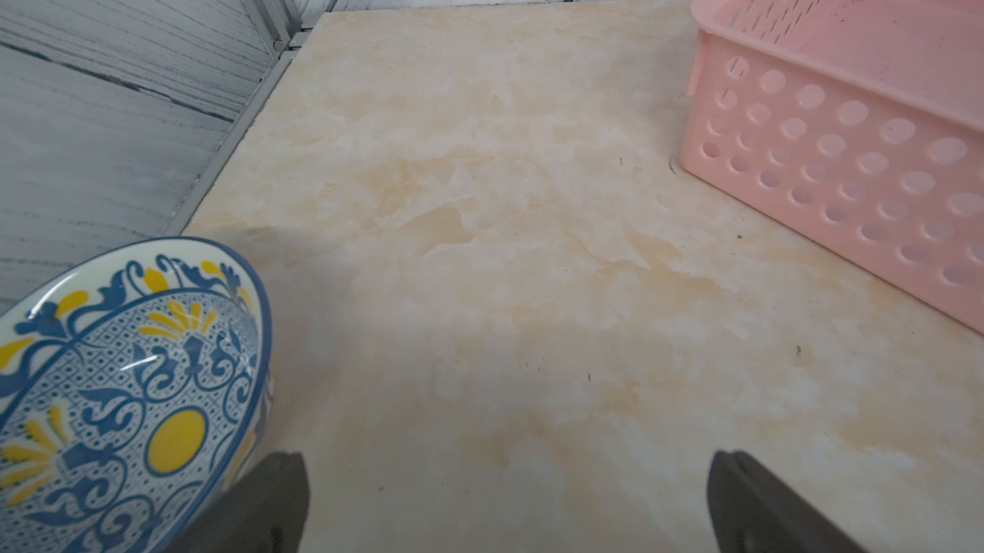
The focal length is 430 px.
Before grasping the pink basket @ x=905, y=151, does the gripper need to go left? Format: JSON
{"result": false}

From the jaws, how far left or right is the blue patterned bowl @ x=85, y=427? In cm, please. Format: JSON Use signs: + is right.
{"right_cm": -16.0}

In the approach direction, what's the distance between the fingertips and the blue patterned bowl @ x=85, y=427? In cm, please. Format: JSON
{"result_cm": 5.4}

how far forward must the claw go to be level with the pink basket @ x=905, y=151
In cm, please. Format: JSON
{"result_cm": 8.6}

